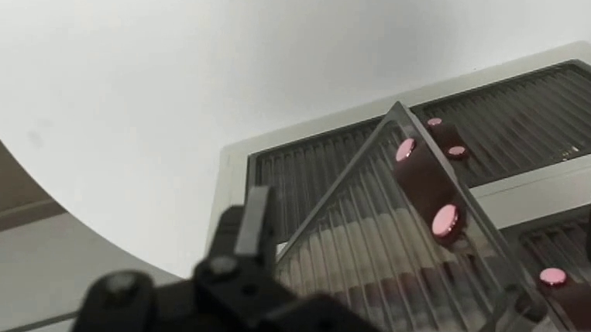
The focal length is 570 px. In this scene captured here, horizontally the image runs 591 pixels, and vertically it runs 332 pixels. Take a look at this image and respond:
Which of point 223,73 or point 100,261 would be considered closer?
point 223,73

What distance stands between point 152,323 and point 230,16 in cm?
58.7

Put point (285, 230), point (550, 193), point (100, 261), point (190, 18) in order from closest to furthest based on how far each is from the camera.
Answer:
point (550, 193), point (285, 230), point (190, 18), point (100, 261)

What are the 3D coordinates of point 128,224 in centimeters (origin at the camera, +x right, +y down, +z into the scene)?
(-21.9, 7.7, 76.6)

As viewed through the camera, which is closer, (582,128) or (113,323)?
(113,323)

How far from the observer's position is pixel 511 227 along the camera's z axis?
1.357 feet

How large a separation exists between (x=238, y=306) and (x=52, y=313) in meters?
1.123

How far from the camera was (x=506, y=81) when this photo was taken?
2.116 feet

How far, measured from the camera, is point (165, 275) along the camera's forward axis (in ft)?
3.208

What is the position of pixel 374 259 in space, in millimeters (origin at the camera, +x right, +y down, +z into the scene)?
(62, 73, 446)

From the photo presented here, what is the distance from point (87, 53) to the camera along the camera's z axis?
2.194 feet

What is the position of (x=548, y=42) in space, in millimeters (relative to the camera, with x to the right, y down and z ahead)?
(311, -152, 679)

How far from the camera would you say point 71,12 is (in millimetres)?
648

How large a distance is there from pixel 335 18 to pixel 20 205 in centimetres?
134.9

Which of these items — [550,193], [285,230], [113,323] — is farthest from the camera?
[285,230]

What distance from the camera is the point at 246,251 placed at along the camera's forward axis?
0.125 m

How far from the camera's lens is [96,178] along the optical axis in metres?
0.739

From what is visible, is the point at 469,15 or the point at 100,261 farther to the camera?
the point at 100,261

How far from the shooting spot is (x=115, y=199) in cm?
75.1

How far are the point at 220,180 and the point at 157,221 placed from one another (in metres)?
0.156

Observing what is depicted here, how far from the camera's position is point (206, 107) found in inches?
27.65

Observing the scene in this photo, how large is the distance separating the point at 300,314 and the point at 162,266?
72.9cm

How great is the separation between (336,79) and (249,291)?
0.599 metres
